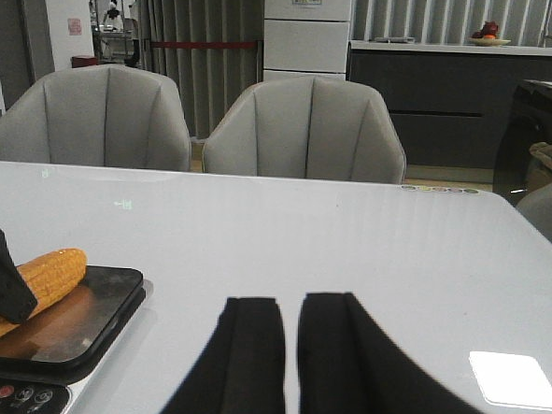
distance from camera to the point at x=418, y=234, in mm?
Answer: 670 millimetres or so.
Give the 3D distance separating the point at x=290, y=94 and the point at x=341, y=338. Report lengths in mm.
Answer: My estimate is 1102 millimetres.
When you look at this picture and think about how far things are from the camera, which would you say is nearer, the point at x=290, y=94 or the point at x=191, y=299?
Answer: The point at x=191, y=299, I think.
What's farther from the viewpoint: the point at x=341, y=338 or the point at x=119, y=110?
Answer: The point at x=119, y=110 is further away.
